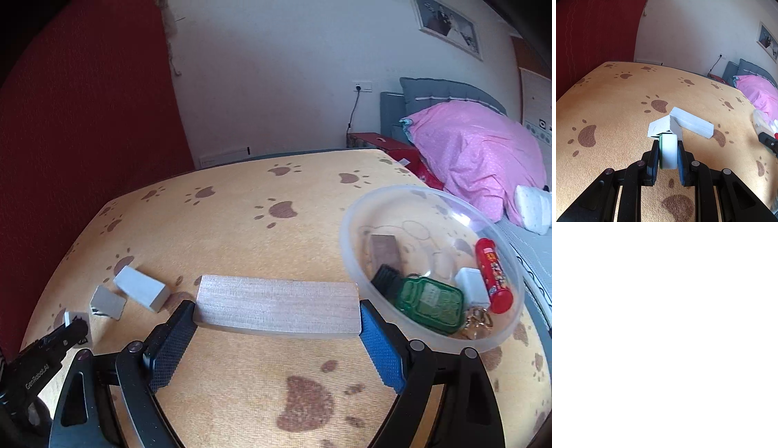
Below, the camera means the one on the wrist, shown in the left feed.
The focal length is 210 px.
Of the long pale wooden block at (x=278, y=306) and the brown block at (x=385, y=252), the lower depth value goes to the long pale wooden block.
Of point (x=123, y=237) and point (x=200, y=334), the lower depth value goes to point (x=200, y=334).
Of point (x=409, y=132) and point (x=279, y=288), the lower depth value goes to point (x=279, y=288).
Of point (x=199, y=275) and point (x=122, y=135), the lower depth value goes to point (x=199, y=275).
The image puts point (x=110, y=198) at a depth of 52.4 cm.
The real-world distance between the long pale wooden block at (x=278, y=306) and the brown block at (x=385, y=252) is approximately 13.5 cm.
